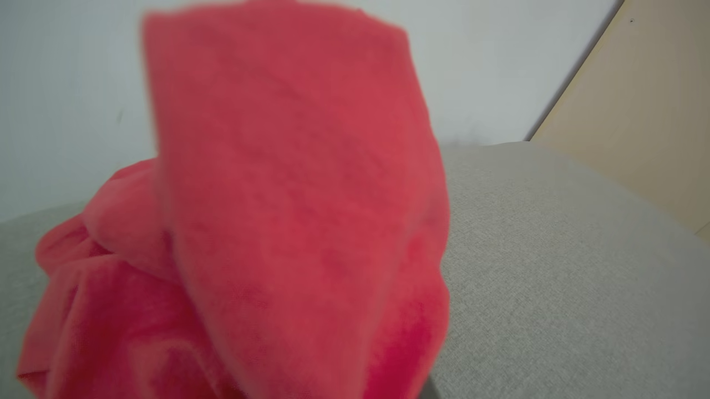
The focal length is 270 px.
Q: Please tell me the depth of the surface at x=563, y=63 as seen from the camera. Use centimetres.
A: around 62.6cm
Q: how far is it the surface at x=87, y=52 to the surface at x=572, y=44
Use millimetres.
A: around 861mm
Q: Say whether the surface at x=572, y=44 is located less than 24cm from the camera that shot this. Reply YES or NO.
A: NO
